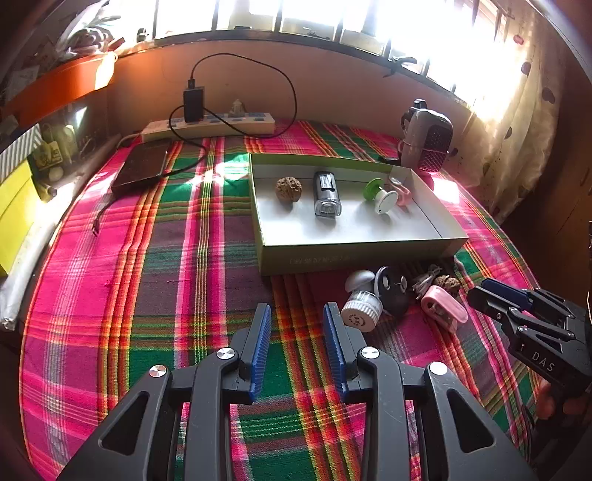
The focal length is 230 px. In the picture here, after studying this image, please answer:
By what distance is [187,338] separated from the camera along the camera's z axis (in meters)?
0.137

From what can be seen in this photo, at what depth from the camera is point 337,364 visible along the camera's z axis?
7.5 centimetres

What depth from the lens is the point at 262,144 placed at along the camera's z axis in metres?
0.345

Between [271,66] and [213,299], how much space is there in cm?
48.8

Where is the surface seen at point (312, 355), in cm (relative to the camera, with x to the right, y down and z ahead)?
(1.1, 7.2, 14.5)

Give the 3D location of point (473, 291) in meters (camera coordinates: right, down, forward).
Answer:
(0.151, 0.034, 0.148)

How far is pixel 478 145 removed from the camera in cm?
53.8

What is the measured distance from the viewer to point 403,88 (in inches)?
17.73

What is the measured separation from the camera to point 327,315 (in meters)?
0.105

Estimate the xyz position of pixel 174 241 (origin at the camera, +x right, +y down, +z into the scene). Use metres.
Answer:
(-0.113, -0.009, 0.190)

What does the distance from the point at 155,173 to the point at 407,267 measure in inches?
12.31

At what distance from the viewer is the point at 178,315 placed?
0.147 meters

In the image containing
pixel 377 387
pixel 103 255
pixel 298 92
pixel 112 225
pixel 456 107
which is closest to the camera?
pixel 377 387

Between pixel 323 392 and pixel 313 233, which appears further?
pixel 313 233

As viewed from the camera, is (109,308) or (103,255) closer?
(109,308)

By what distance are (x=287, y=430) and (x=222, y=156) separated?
337mm

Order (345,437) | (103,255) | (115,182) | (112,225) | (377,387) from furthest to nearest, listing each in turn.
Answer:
(115,182), (112,225), (103,255), (345,437), (377,387)

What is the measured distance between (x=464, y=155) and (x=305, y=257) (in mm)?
816

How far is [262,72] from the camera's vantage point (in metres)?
0.387

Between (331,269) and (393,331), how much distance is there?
7.5 centimetres

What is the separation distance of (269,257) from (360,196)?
6.91 inches

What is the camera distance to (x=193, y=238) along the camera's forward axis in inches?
7.75

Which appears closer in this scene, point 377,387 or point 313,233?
point 377,387
